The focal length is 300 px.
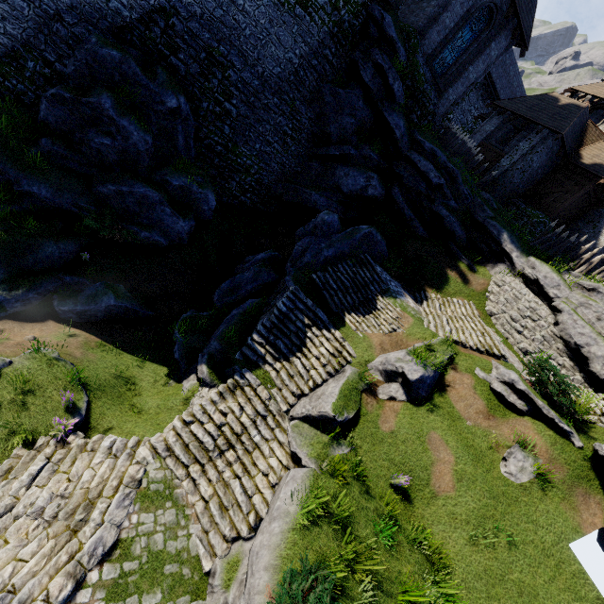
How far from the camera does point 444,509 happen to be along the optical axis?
9.45 metres

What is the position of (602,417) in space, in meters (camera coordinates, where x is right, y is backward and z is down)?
(11.21, -11.27, 4.31)

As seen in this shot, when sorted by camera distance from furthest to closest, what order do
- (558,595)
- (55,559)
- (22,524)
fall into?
(558,595) > (22,524) > (55,559)

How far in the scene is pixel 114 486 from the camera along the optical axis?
7.60 m

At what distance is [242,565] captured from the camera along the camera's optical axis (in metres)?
7.61

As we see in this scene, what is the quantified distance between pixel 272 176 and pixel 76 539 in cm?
1876

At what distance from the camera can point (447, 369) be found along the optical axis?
12.8 m

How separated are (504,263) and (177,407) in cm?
1979

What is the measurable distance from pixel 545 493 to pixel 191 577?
10.9 meters

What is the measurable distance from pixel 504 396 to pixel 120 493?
42.6 feet

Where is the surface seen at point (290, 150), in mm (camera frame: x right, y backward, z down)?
(-737, -18875, -9467)

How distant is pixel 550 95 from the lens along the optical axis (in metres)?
23.5

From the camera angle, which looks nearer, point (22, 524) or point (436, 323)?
point (22, 524)

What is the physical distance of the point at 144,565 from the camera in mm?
6867

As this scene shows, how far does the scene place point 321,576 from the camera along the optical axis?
20.8 ft

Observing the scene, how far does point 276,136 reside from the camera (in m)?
18.2

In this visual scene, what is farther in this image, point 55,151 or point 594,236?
point 594,236

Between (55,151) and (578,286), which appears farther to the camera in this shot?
(578,286)

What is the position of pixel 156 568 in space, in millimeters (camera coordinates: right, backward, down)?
(-3363, -6965, 6149)

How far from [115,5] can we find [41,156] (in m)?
7.25

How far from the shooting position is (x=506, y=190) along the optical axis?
23.6m

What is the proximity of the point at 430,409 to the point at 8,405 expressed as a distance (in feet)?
44.3

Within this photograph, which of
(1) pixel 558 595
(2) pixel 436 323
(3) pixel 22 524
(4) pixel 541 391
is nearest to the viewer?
(3) pixel 22 524
